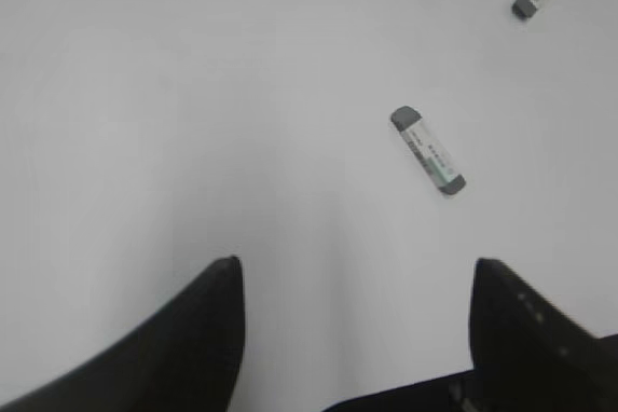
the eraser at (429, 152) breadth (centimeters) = 2
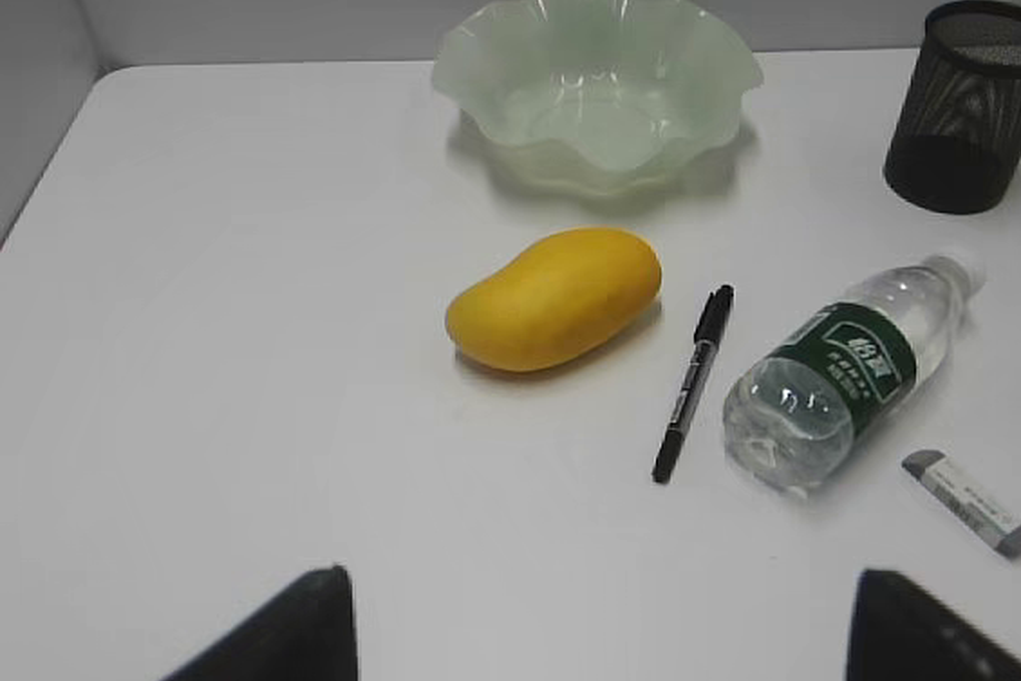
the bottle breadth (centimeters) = 5
